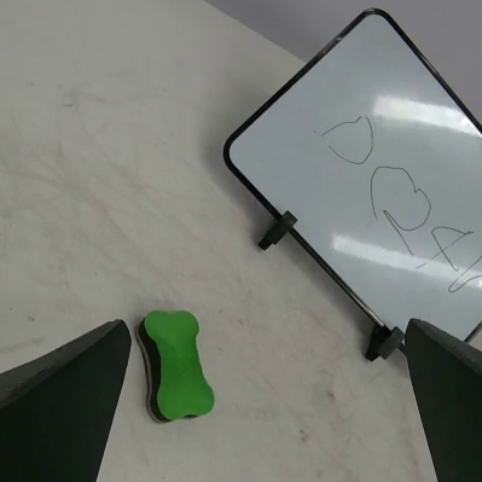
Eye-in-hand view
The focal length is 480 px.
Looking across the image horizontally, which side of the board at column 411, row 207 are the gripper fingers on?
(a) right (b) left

b

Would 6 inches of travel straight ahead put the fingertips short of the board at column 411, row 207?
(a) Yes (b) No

a

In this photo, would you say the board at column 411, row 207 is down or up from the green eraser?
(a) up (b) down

a

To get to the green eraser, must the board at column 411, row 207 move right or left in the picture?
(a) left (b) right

a

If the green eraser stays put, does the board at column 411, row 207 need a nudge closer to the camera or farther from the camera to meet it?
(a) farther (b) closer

b

